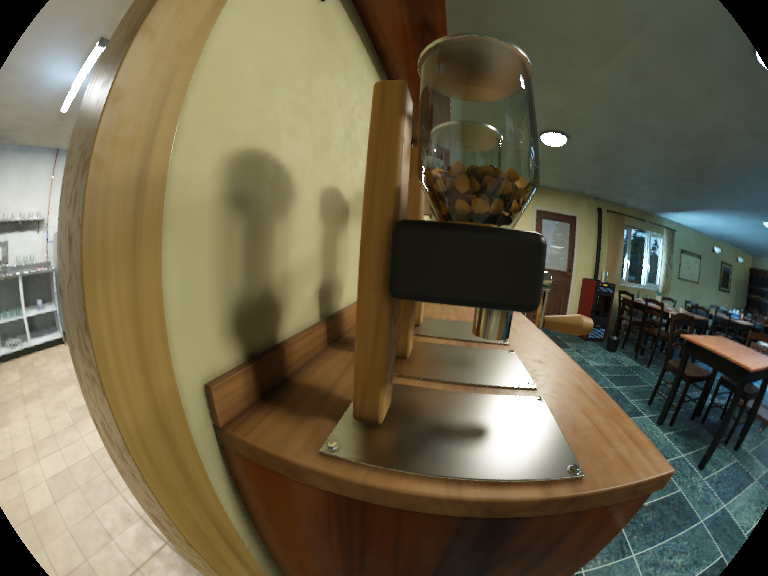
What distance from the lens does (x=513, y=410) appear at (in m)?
0.33

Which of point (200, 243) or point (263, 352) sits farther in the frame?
point (263, 352)

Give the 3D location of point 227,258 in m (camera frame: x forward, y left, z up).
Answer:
(0.279, 0.187, 0.035)

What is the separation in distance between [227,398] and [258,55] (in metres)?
0.45

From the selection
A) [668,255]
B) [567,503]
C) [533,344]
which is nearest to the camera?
[567,503]

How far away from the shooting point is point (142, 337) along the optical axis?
0.16 m

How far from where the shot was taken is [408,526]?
0.694 feet

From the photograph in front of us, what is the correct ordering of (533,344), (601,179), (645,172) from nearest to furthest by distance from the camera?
(533,344), (645,172), (601,179)

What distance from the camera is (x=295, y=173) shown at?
1.290 ft

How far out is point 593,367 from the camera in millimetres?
2373

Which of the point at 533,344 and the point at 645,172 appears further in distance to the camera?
the point at 645,172

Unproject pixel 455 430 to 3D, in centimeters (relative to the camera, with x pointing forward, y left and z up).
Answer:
(29.3, -9.0, -17.9)

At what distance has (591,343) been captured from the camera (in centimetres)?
320.8

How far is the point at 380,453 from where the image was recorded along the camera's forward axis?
25.0 centimetres

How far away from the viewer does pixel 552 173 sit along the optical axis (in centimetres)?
299.7

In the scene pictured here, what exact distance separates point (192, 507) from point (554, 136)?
3.02 meters

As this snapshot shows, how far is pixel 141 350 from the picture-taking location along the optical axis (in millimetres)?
159

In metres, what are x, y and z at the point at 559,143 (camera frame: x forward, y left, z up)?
(1.945, -1.722, 1.418)

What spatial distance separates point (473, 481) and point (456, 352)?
1.191 ft

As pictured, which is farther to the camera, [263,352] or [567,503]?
[263,352]

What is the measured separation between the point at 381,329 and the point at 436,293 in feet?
0.24

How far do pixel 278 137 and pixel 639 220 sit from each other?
5822 millimetres

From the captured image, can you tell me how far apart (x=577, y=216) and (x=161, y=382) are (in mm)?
5051
